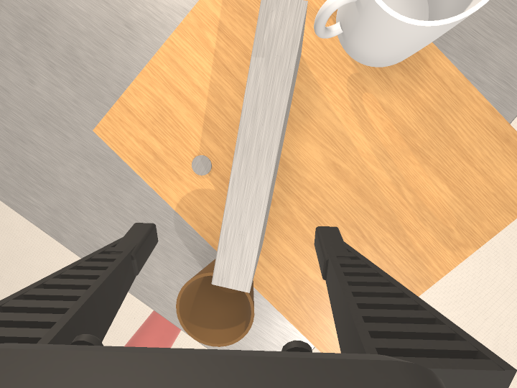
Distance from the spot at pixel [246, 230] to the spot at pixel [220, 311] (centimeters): 15.1
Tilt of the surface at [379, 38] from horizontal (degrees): 90
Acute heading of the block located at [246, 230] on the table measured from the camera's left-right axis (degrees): 79
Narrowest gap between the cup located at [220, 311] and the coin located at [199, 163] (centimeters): 9.6
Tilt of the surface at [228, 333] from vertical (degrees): 8
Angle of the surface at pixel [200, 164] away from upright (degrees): 90
